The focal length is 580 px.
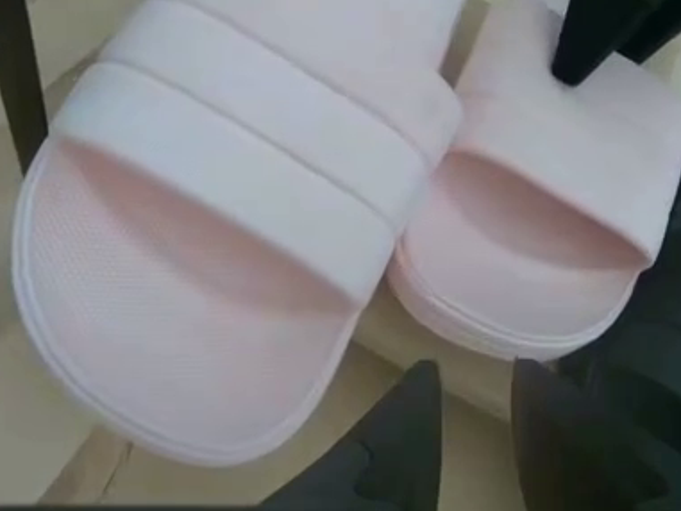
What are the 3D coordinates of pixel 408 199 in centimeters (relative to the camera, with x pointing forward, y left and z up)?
(16.8, -2.0, 1.6)

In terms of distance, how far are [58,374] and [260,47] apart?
95 mm

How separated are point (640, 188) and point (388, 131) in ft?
0.32

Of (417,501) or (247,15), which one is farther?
(247,15)

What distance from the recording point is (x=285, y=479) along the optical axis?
217mm

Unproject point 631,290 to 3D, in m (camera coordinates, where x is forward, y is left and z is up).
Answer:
(0.206, -0.110, -0.013)

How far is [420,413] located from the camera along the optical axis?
3.15 inches

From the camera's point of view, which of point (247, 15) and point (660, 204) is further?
point (660, 204)

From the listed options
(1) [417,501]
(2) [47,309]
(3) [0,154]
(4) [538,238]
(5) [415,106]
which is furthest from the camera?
(3) [0,154]

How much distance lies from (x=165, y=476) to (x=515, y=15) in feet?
0.67

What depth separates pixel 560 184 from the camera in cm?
18.7

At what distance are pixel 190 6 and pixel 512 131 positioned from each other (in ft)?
0.34

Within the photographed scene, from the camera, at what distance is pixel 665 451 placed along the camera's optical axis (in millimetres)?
65

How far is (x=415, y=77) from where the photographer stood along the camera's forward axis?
0.17 meters

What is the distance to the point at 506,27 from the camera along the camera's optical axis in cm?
21.0

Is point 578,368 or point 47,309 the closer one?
point 47,309

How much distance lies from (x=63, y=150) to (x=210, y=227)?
0.134ft

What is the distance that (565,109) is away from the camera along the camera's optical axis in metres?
0.20

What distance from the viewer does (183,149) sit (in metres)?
0.15

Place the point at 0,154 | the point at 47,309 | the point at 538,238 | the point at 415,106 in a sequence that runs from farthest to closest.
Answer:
the point at 0,154 > the point at 538,238 > the point at 415,106 > the point at 47,309

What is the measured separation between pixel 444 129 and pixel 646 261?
0.309 ft

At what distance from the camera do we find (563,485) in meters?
0.07

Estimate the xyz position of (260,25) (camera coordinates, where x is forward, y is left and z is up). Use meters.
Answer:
(0.162, 0.020, 0.061)
